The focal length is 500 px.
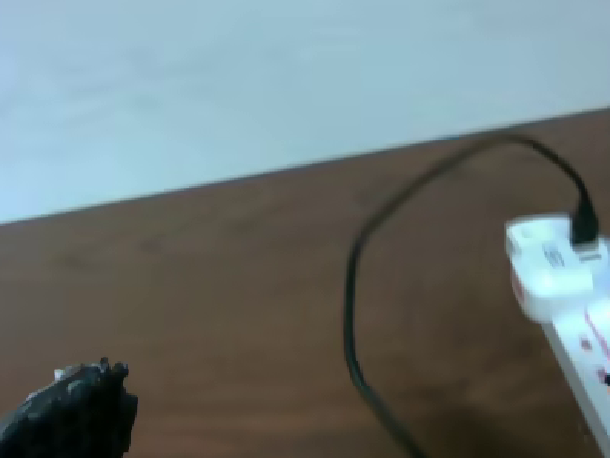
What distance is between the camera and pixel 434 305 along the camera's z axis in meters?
0.380

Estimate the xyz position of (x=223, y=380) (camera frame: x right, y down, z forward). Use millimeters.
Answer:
(-59, 112, 379)

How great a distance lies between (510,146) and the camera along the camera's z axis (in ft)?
1.727

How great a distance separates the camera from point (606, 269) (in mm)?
289

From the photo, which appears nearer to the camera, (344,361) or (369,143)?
(344,361)

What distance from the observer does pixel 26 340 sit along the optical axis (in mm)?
477

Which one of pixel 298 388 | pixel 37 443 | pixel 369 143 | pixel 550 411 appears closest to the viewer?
pixel 37 443

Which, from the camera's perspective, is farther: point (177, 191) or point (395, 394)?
point (177, 191)

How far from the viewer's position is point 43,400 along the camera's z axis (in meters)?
0.085

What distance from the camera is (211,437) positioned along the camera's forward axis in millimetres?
343

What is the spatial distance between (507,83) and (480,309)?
11.71 inches

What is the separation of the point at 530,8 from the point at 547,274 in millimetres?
330

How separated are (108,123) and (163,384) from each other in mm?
329

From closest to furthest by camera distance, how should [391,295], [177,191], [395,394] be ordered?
[395,394] → [391,295] → [177,191]

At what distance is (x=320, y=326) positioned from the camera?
1.292ft

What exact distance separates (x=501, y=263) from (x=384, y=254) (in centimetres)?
10.1

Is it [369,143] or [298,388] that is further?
[369,143]

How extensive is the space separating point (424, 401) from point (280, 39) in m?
0.385

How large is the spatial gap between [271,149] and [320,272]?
0.209m

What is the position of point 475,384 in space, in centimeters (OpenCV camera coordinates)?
(11.1, 10.2, 31.6)

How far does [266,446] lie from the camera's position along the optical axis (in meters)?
0.326

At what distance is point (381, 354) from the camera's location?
0.357 meters

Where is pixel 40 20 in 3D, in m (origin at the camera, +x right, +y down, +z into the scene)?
(-0.264, -0.210, 0.523)
